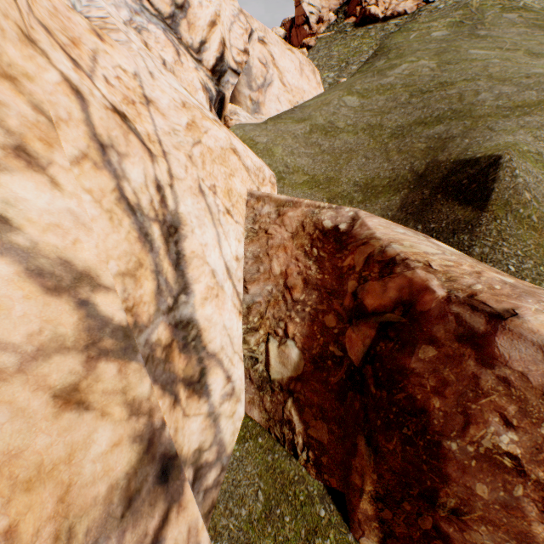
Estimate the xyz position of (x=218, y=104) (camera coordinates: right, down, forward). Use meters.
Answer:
(-2.30, -7.23, 11.77)

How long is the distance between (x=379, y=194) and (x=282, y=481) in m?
7.35

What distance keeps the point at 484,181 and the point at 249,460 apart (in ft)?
23.1

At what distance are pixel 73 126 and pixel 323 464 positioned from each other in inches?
223

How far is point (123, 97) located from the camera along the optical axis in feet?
15.5

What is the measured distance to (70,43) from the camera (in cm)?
382

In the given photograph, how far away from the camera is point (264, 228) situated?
7152 millimetres

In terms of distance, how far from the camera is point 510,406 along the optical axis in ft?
9.32

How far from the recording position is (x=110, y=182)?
3568mm

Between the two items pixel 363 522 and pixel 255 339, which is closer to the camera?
pixel 363 522

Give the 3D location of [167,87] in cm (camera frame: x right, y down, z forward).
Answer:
(-244, -430, 632)

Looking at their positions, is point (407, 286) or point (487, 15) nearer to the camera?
point (407, 286)

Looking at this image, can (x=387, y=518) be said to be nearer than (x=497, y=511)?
No

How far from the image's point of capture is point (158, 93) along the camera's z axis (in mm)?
5945

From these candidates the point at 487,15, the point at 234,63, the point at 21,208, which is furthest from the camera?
the point at 487,15

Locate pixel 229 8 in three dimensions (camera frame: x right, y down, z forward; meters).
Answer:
(-2.04, -12.81, 13.20)

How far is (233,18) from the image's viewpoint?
13336 mm

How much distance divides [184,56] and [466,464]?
13.8 m

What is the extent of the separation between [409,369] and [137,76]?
7162 mm

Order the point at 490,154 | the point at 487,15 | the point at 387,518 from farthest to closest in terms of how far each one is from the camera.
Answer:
the point at 487,15, the point at 490,154, the point at 387,518

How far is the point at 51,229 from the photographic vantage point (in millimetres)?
2311

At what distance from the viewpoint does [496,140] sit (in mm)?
6773

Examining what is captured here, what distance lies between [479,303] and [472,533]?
2.41 metres
